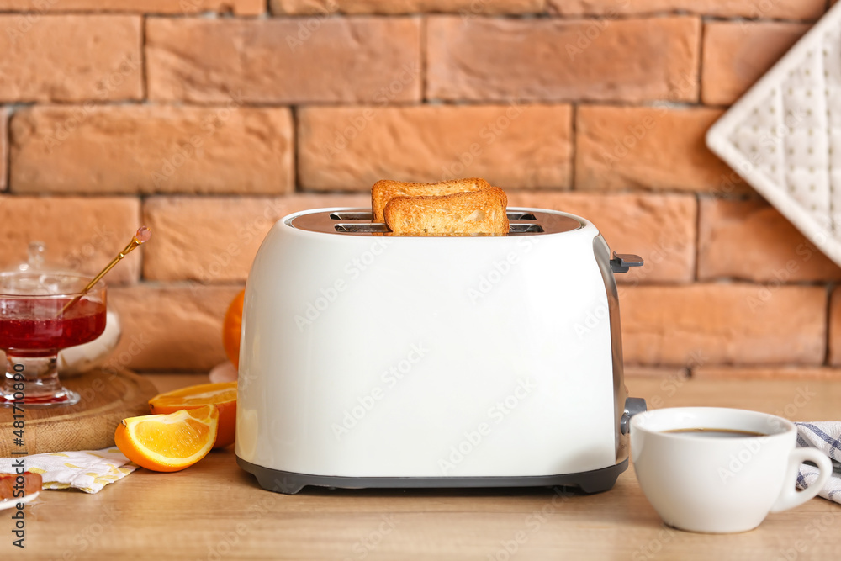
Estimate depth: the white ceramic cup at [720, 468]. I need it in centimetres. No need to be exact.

Approx. 82 centimetres.

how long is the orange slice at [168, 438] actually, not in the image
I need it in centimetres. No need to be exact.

Approx. 7 centimetres.

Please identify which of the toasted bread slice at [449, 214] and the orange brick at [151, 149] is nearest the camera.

The toasted bread slice.

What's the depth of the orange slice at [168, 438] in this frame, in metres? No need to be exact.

Approx. 0.94 metres.

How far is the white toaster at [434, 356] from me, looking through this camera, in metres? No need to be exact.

Approx. 0.86 metres.

